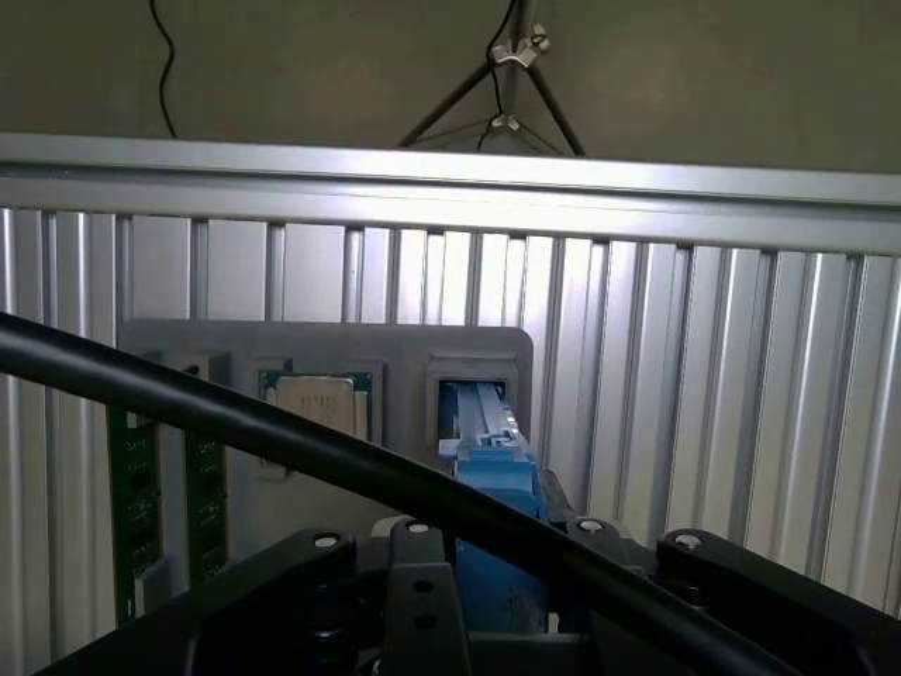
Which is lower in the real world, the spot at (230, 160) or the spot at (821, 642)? It's the spot at (230, 160).
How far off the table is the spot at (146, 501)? It's 1.6 centimetres up.
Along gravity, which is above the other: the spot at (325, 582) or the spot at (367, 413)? The spot at (325, 582) is higher.
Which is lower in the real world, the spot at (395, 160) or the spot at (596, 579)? It's the spot at (395, 160).
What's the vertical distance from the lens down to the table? The camera is at 27.3 centimetres.
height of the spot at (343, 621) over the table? Its height is 18.1 centimetres.
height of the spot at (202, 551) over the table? It's 2.3 centimetres up.
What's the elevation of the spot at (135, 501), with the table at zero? It's 2.0 centimetres up.
